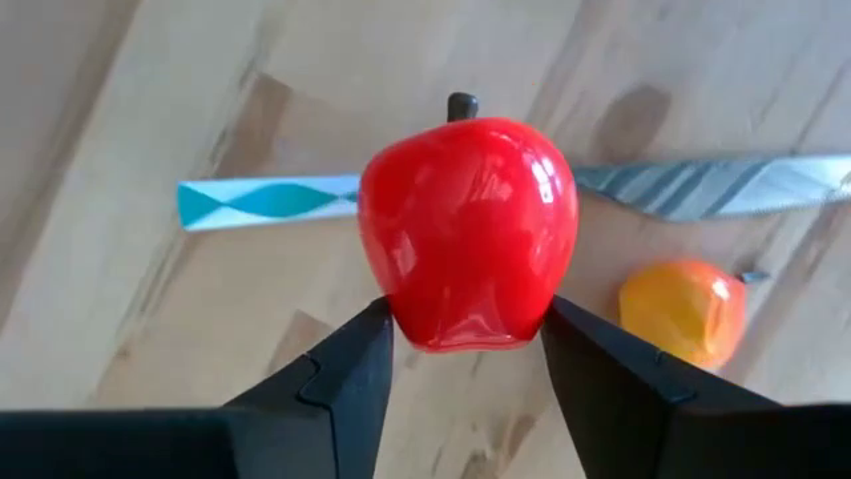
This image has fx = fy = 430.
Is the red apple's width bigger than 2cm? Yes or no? Yes
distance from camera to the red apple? 8.5cm
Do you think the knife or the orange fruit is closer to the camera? The orange fruit
